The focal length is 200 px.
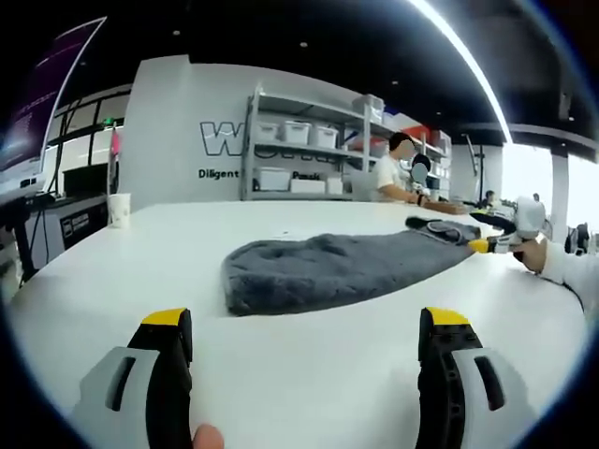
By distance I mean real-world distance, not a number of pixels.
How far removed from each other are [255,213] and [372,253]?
17.50 inches

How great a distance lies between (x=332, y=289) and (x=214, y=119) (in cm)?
272.7

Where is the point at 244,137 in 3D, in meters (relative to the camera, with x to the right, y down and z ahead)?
(-0.780, -1.138, 2.387)

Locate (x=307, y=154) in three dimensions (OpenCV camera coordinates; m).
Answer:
(0.059, -1.021, 2.826)

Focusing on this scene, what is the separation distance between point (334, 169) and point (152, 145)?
2.733m

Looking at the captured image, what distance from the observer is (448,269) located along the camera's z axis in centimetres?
24.5

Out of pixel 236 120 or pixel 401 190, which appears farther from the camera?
pixel 236 120

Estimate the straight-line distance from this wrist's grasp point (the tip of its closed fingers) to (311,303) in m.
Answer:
0.045

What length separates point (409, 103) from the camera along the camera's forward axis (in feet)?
9.903

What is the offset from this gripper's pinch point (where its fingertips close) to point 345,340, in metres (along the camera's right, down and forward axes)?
(0.034, 0.037, 0.003)

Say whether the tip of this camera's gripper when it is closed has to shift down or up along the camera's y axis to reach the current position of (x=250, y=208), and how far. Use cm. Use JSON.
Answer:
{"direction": "up", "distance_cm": 10.9}

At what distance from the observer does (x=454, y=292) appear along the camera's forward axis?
7.12 inches

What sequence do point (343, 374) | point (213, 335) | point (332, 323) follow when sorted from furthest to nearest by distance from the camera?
point (332, 323), point (213, 335), point (343, 374)

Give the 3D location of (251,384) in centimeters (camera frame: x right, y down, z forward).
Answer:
(-3.0, 9.3, 8.4)

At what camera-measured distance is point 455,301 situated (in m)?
0.162

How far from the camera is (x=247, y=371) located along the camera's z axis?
0.093 metres

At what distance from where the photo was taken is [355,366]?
0.334ft

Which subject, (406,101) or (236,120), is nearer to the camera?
(236,120)

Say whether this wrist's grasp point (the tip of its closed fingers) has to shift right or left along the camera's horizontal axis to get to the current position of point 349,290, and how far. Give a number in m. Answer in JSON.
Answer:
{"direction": "right", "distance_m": 0.046}

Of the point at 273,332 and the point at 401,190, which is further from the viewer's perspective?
the point at 401,190

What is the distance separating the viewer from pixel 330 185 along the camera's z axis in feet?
8.731

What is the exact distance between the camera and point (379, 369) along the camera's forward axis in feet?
0.318

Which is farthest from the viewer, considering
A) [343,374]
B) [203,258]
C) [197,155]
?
[197,155]

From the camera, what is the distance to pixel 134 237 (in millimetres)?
304

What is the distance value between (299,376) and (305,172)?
2.921 meters

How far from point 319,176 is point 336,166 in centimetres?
35.9

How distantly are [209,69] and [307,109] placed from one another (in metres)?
1.561
